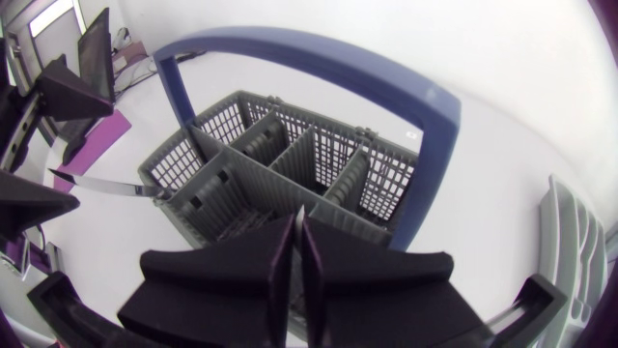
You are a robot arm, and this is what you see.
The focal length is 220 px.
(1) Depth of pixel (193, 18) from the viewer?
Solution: about 86.4 centimetres
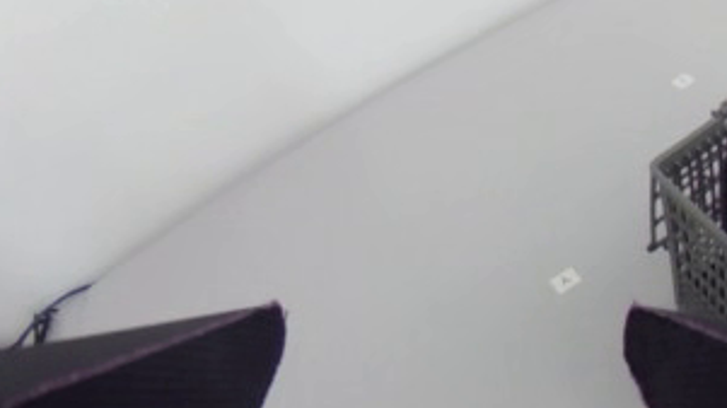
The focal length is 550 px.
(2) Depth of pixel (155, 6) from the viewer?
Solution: about 54.6 centimetres
